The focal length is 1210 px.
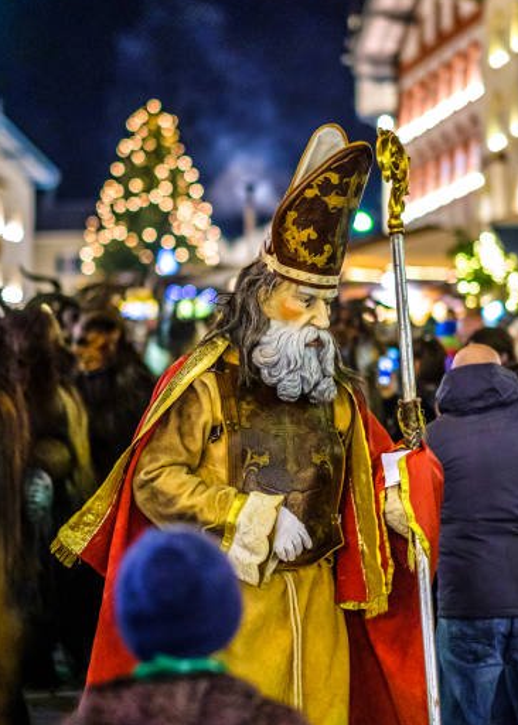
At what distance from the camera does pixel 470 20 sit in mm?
42320

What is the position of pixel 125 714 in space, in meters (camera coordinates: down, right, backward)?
(0.62, -0.23, -2.13)

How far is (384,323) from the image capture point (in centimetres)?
1297

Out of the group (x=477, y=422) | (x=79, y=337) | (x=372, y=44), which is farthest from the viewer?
(x=372, y=44)

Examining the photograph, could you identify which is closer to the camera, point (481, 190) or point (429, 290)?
point (429, 290)

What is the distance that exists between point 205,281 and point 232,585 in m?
21.4

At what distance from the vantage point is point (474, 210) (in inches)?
1597

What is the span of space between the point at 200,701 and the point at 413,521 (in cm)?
221

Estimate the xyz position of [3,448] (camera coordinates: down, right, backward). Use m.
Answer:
(0.35, -1.06, -5.04)

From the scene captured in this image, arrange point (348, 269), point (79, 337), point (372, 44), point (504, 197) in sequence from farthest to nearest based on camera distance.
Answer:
point (372, 44) > point (504, 197) > point (348, 269) > point (79, 337)

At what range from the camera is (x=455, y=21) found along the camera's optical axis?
44.4m

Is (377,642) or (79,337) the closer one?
(377,642)

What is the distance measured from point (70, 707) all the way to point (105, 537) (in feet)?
10.5

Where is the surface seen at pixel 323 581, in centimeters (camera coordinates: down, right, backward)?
(79, 23, -439)

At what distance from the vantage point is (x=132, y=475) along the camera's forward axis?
4232mm

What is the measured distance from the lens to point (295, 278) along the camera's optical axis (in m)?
4.39

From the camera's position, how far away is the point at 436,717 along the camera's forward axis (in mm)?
4118

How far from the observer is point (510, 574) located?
16.1 feet

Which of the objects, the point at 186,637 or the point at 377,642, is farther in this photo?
the point at 377,642

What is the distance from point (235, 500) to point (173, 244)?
52.9 metres

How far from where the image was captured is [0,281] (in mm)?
58158

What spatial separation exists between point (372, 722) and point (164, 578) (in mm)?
2663

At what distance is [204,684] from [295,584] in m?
2.17
